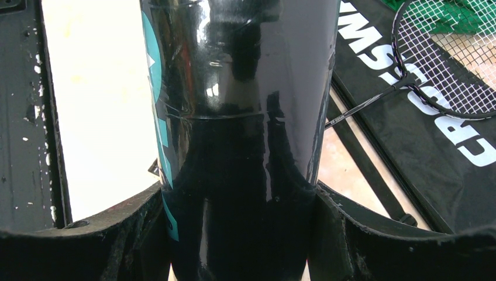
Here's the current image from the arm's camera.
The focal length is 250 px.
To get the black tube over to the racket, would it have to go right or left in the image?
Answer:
right
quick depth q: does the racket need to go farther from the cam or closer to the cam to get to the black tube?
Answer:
closer
